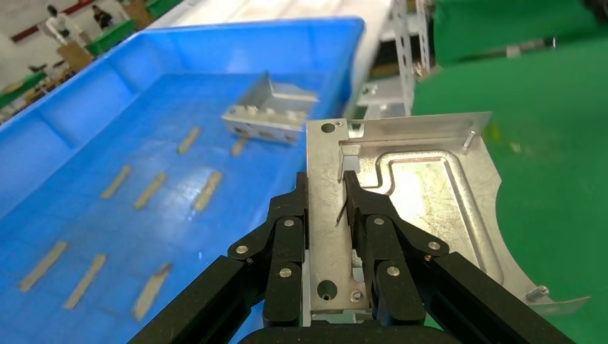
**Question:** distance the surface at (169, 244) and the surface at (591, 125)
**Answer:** 63.2 cm

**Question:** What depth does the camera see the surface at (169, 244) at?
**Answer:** 29.4 cm

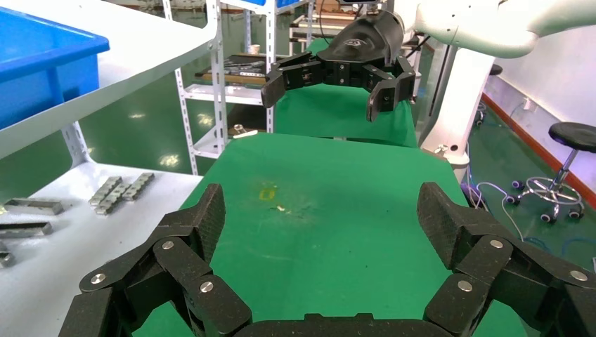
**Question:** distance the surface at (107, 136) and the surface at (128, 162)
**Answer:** 44.0 cm

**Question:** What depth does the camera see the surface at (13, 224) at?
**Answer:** 57.6 cm

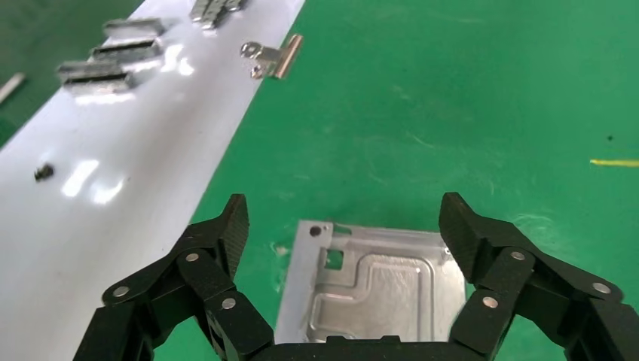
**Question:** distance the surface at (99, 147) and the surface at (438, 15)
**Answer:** 43.1 cm

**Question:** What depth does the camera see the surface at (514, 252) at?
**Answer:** 10.8 cm

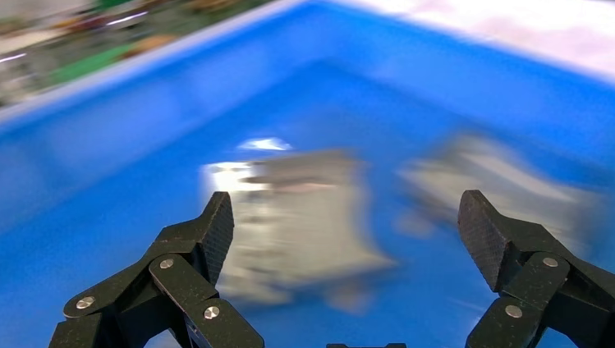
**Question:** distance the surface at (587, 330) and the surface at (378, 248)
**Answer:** 16.7 cm

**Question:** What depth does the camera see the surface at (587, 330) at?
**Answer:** 9.5 cm

